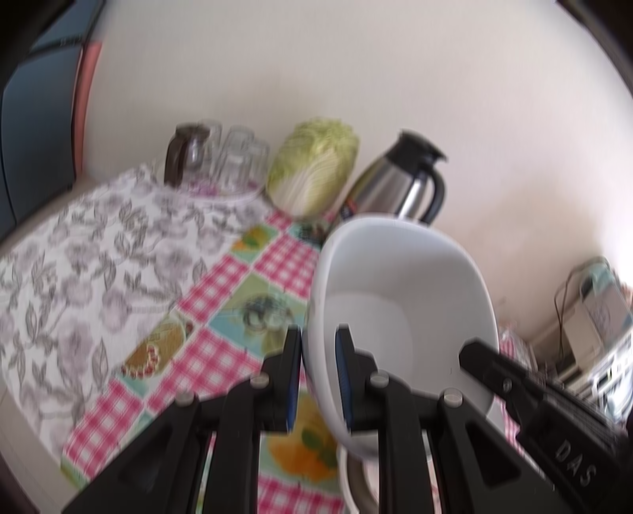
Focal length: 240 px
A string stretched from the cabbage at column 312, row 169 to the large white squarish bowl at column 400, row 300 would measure 0.313 meters.
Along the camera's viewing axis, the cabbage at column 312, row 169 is 0.391 meters out.
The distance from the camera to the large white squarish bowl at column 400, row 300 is 0.152 meters.
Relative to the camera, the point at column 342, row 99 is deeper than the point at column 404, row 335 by 0.294 meters.
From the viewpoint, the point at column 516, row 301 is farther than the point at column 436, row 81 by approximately 0.229 meters.
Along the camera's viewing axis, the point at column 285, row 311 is 0.338 meters out.
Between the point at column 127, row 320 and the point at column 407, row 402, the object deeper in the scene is the point at column 127, row 320.
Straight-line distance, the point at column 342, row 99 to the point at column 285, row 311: 0.466 meters.
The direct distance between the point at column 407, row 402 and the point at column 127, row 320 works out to 0.303 meters.
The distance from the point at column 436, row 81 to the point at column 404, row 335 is 0.533 meters.
